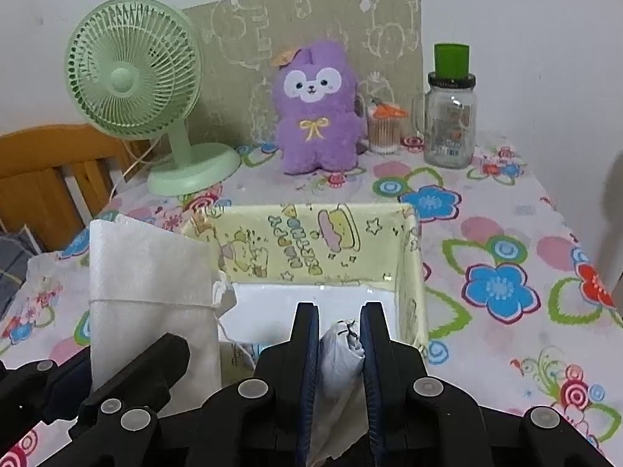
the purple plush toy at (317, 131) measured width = 124 millimeters
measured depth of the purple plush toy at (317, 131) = 564 millimeters
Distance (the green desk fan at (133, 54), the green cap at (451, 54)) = 438 millimeters
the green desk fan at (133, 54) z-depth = 416 millimeters
